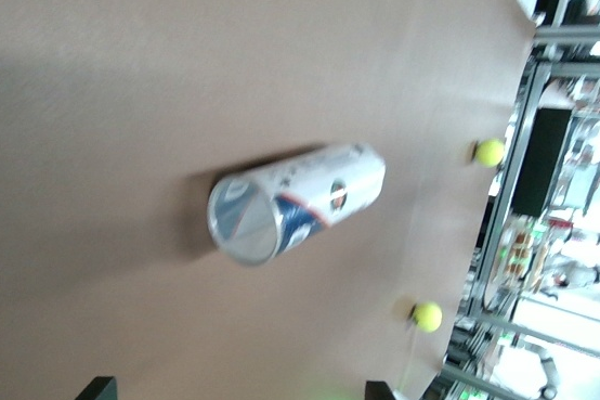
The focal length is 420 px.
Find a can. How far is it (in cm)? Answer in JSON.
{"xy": [265, 208], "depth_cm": 33.2}
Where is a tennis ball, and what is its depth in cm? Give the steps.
Location: (488, 154)
Edge pixels: (489, 139), (489, 166)
Size in pixels = 166 - 139 = 27 px
Physical size ≈ 7.0 cm
Depth = focal length * physical size / size in pixels = 420 * 7.0 / 27 = 108.9 cm
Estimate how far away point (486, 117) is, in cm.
111.5
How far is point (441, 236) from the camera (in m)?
1.062
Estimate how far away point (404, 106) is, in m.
0.646
